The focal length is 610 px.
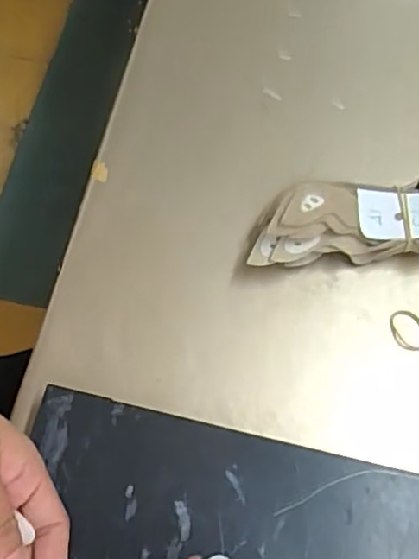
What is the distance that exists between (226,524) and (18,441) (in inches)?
4.87

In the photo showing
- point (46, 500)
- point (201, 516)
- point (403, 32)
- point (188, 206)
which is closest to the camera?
point (46, 500)

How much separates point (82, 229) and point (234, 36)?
208 mm

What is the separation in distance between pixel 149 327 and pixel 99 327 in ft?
0.111

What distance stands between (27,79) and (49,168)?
251 millimetres

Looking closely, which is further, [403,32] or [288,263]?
[403,32]

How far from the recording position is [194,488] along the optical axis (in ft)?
1.102

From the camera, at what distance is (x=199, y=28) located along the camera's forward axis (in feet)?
1.691

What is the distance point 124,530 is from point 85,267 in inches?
7.16

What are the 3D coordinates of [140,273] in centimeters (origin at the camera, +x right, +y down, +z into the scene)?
(-4.9, -0.3, 42.5)

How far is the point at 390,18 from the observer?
0.524m

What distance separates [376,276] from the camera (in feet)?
1.390

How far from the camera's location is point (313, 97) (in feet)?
1.611

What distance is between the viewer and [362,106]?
1.583 feet

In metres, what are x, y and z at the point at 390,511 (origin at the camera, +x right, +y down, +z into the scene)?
(0.099, 0.128, 0.335)

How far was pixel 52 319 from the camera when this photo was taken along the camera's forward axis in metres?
0.408

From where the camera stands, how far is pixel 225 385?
38.6 cm

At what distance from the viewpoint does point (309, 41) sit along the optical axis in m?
0.514

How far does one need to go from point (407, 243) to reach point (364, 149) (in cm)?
8.9

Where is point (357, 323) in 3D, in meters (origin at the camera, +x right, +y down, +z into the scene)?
(0.096, 0.030, 0.408)

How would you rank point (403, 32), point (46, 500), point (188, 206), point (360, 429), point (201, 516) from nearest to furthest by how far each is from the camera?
point (46, 500) → point (201, 516) → point (360, 429) → point (188, 206) → point (403, 32)

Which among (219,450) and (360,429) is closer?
(219,450)
